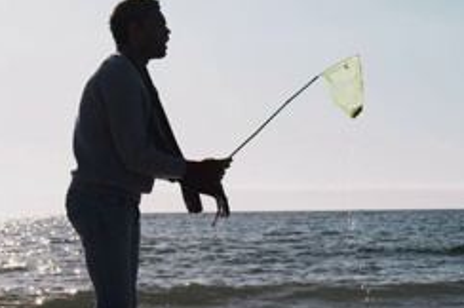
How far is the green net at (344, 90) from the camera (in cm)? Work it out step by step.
Endpoints: (334, 64), (360, 114)
Actual size ≈ 32.9 cm
Size in the image = sqrt((360 - 334)^2 + (114 - 64)^2) = 56 px
Focal length ≈ 950 px
Distance from the camera = focal length * actual size / size in the image = 950 * 32.9 / 56 = 558.1 cm
